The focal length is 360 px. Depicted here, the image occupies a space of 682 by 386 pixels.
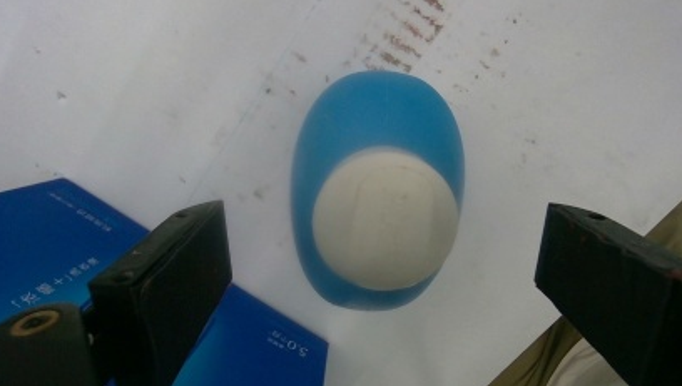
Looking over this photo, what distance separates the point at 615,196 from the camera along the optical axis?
0.274 meters

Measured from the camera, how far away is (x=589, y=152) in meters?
0.267

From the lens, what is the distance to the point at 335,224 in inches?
3.10

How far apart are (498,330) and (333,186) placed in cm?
28.8

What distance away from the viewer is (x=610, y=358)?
72 mm

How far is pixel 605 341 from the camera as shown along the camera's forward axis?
0.073 meters

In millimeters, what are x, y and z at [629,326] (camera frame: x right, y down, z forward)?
(55, 26, 68)

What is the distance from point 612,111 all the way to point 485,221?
11.9cm

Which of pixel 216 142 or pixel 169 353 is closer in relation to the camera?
pixel 169 353

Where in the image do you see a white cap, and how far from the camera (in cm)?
(385, 219), 7.3 cm

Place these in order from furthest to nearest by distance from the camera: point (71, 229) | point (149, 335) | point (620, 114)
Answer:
point (620, 114) > point (71, 229) > point (149, 335)

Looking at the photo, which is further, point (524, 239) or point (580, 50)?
point (524, 239)

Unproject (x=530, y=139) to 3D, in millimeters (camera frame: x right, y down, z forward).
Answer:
(141, -40, 267)

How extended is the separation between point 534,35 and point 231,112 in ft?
0.724

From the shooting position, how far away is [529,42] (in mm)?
252

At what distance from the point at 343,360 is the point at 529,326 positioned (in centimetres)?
16.1

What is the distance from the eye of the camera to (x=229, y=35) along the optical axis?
9.90 inches

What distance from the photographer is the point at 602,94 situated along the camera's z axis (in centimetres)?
25.6
